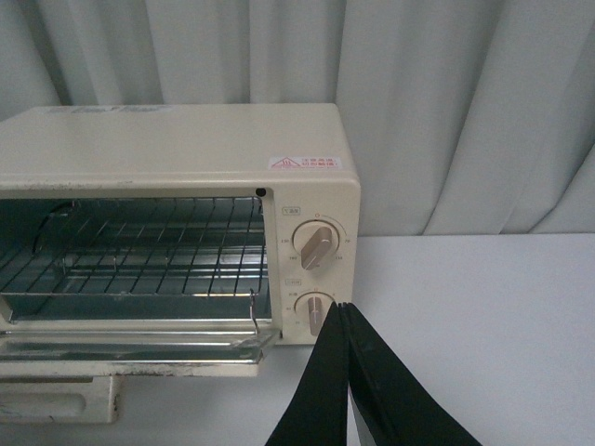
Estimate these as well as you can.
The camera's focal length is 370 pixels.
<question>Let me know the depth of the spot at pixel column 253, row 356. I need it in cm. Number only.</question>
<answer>20.7</answer>
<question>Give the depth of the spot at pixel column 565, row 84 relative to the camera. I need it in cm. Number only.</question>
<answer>39.5</answer>
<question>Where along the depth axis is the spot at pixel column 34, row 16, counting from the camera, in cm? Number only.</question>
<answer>39.0</answer>
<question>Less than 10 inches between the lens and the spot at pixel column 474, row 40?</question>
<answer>no</answer>
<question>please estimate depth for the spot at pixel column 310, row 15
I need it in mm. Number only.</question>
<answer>377</answer>
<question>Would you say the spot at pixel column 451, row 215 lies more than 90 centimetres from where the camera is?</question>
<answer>no</answer>
